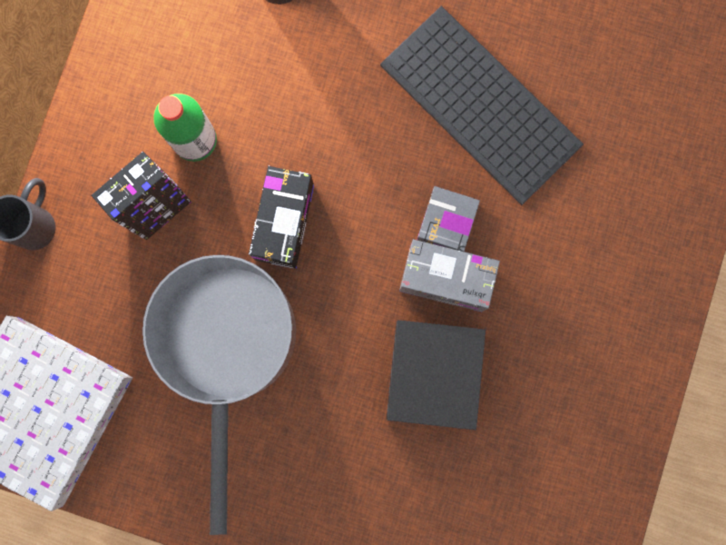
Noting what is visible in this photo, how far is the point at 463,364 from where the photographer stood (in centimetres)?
123.3

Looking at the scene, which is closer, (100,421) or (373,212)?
(100,421)

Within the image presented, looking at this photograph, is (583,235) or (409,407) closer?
(409,407)

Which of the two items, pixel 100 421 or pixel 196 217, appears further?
pixel 196 217

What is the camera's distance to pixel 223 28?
4.412 feet

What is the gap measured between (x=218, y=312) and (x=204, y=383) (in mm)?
106

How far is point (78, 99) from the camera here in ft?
4.374

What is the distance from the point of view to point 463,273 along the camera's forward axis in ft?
4.023

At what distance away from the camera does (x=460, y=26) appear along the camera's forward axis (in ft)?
4.362

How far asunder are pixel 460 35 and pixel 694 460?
3.865 ft

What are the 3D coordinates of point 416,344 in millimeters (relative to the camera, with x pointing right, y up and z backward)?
(75, -101, -1236)

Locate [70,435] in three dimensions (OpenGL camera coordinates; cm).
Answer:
(-40.9, -22.8, -122.9)

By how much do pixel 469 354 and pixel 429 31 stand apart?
0.490m

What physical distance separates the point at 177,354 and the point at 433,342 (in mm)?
374

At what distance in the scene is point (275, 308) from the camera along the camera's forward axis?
4.245 feet

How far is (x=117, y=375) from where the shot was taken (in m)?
1.237

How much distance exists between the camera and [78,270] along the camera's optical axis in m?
1.305
